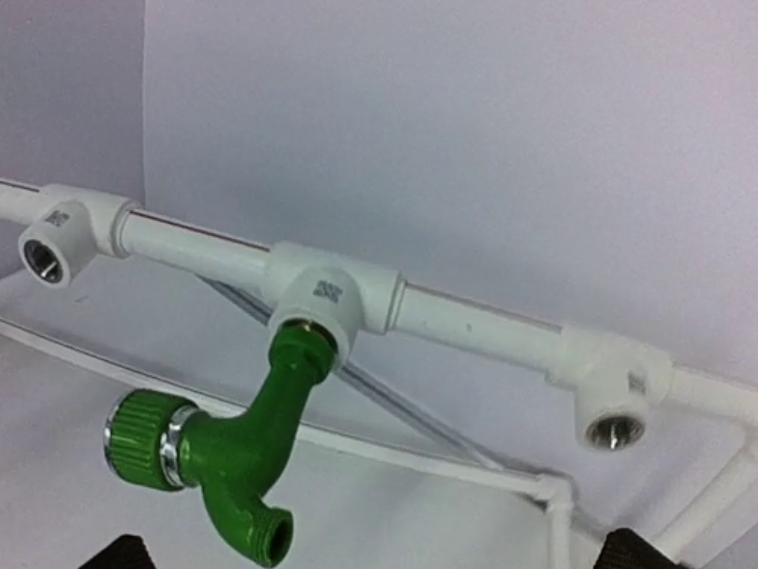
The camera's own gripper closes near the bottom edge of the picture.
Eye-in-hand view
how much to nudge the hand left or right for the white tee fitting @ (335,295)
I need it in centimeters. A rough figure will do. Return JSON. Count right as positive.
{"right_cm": -2}

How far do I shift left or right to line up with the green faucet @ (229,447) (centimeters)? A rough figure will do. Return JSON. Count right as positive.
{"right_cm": -5}

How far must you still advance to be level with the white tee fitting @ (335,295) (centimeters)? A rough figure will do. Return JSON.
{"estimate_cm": 14}

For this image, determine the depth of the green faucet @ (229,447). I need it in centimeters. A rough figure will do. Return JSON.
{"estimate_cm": 17}

